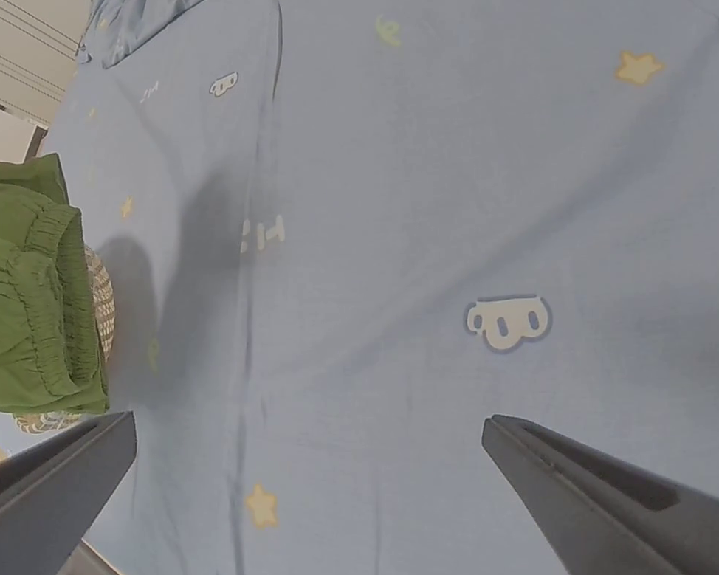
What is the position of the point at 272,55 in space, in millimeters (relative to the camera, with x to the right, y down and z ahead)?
(-100, -277, 397)

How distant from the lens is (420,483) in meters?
0.239

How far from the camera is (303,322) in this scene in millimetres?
303

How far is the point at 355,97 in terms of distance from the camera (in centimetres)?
32.5

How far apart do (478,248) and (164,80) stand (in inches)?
23.02

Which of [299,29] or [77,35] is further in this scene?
[77,35]

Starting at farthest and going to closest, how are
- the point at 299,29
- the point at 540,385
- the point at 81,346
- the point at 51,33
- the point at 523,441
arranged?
the point at 51,33 → the point at 299,29 → the point at 81,346 → the point at 540,385 → the point at 523,441

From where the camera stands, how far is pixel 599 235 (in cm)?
21.7

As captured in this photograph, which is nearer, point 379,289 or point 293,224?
point 379,289

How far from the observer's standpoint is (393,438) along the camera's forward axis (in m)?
0.253

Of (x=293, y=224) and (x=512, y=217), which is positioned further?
(x=293, y=224)

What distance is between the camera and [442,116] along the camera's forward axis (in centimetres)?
28.1

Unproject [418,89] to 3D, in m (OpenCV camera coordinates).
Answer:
(0.054, -0.163, 0.294)

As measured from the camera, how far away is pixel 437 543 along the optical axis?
0.736 feet

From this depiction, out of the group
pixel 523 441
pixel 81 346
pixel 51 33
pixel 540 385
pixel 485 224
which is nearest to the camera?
pixel 523 441

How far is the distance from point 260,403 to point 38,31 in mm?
1831

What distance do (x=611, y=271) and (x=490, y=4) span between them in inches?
9.69

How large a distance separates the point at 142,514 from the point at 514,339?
16.04 inches

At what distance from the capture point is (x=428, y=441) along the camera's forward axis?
243 millimetres

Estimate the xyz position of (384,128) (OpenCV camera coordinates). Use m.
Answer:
(0.024, -0.132, 0.303)

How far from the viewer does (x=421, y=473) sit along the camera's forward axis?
0.240 meters

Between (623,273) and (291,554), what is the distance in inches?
11.84

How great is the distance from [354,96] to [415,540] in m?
0.356
